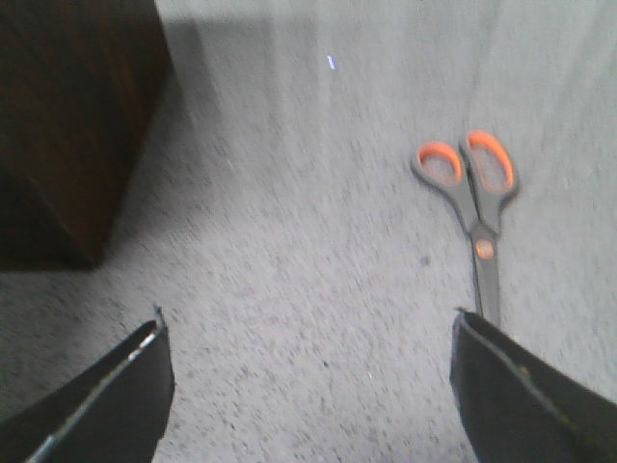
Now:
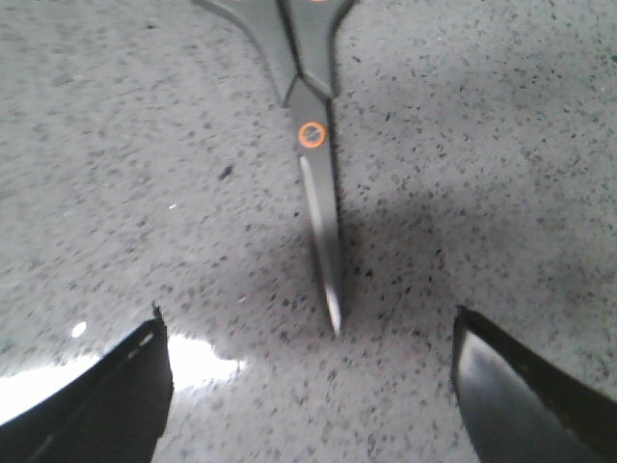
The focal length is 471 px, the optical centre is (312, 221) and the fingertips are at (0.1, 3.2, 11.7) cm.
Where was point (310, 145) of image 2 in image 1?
[483, 255]
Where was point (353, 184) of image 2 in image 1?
[507, 283]
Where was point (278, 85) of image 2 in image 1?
[465, 221]
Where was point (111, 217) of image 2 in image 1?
[352, 265]
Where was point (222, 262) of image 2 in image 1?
[415, 307]
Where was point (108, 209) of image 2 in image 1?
[351, 262]
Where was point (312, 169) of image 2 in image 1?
[483, 268]
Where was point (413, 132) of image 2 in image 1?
[549, 265]
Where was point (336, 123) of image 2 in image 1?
[499, 251]
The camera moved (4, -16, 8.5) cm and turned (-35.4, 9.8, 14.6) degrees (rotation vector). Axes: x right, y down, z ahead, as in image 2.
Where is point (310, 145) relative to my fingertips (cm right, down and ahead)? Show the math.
In image 1: (483, 255)
Lens distortion: small
Corrected for the turn = (483, 255) rotated by (35.4, -9.8, -14.6) degrees = (380, -100)
Parallax in y = -100 − 145 = -245 px
Pixels from centre = -100 − 221 = -321 px
Depth = (focal length × move down − pixels from centre × move ahead) / parallax = (471 × (-16) − (-321) × 8.5) / (-245) = (-7536 − (-2728.5)) / (-245) = -4807.5 / (-245) = 19.6 cm
Right of the camera = (x − centre x) × depth / focal length = (310 − 312) × 19.6 / 471 = -0.1 cm
Down from the camera = (y − centre y) × depth / focal length = (145 − 221) × 19.6 / 471 = -3.2 cm
From the fingertips = (right, down, depth) − fingertips = (-0.1, -3.2, 19.6) − (0.1, 3.2, 11.7) = (-0.2, -6.4, 7.9) cm
Between the fingers? no
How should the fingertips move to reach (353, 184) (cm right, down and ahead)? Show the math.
In image 1: (507, 283)
Lens distortion: small
Corrected for the turn = (507, 283) rotated by (35.4, -9.8, -14.6) degrees = (408, -70)
Parallax in y = -70 − 184 = -254 px
Pixels from centre = -70 − 221 = -291 px
Depth = (focal length × move down − pixels from centre × move ahead) / parallax = (471 × (-16) − (-291) × 8.5) / (-254) = (-7536 − (-2473.5)) / (-254) = -5062.5 / (-254) = 19.9 cm
Right of the camera = (x − centre x) × depth / focal length = (353 − 312) × 19.9 / 471 = 1.7 cm
Down from the camera = (y − centre y) × depth / focal length = (184 − 221) × 19.9 / 471 = -1.6 cm
From the fingertips = (right, down, depth) − fingertips = (1.7, -1.6, 19.9) − (0.1, 3.2, 11.7) = (1.6, -4.8, 8.2) cm
Between the fingers? no
